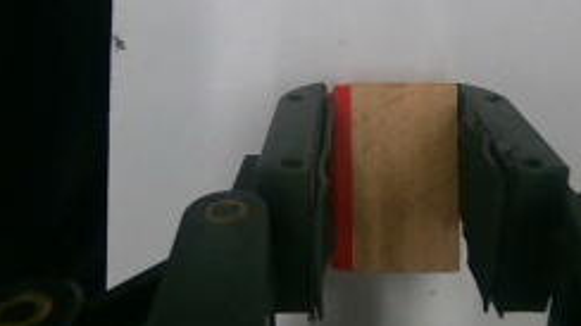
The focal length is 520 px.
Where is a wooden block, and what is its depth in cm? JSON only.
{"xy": [394, 182], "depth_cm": 8.3}
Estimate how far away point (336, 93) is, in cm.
8.5
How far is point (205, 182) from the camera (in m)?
0.113
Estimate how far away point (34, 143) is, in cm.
18.8
